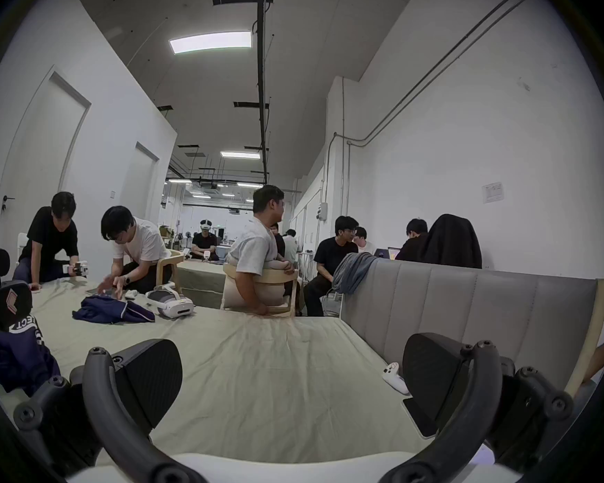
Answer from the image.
Ranking the spot at <242, 105> and the spot at <336, 151> by depth, the farther comes out as the spot at <242, 105>.
A string stretched from the spot at <389, 154> to the spot at <259, 384> would measure 11.5 feet.
Ranking the spot at <334, 244> and the spot at <328, 155> by depth, the farther comes out as the spot at <328, 155>.
The spot at <259, 384> appears at a camera distance of 1.5 feet.
The spot at <328, 155> lies at a distance from the spot at <334, 244> of about 10.1 feet.
